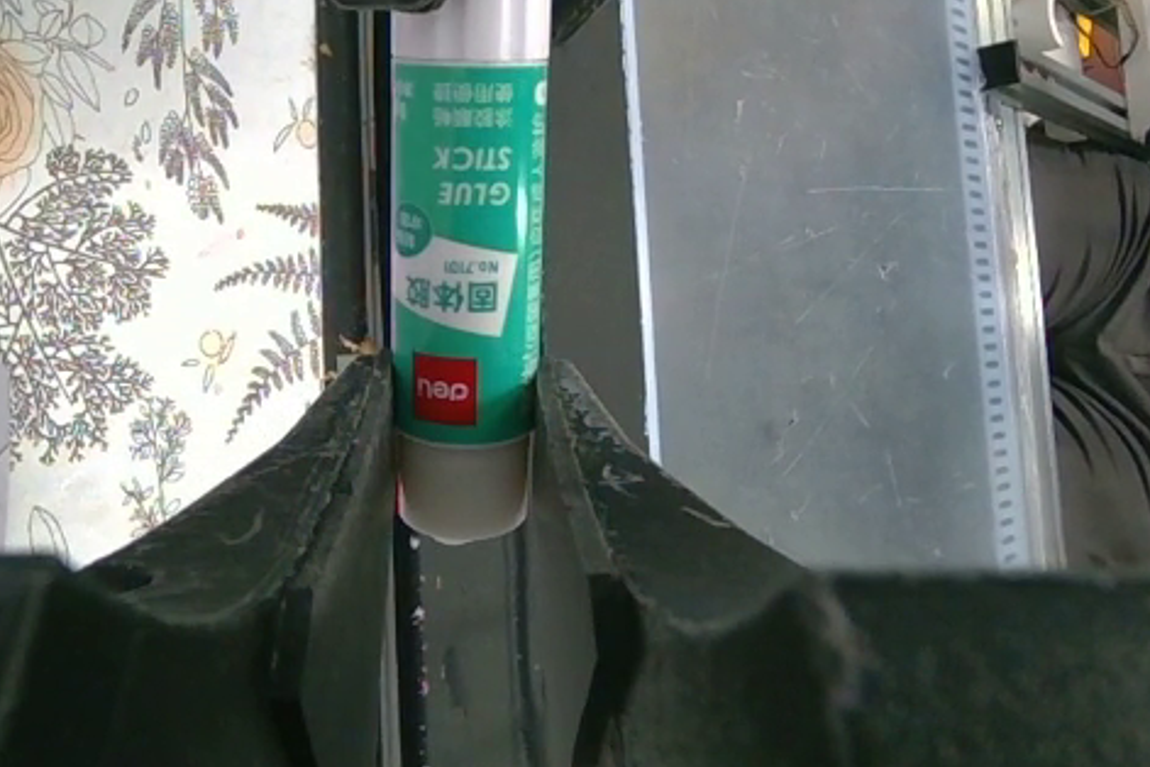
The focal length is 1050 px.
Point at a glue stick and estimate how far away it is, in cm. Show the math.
Position in the image: (470, 45)
Opposite edges: (394, 251), (540, 251)
Size in pixels = 540 - 394 = 146 px
True size ≈ 1.8 cm
Depth = focal length · true size / size in pixels = 1050 · 1.8 / 146 = 12.9 cm
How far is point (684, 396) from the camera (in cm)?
44.2
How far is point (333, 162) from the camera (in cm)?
33.6
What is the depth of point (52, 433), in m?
0.26
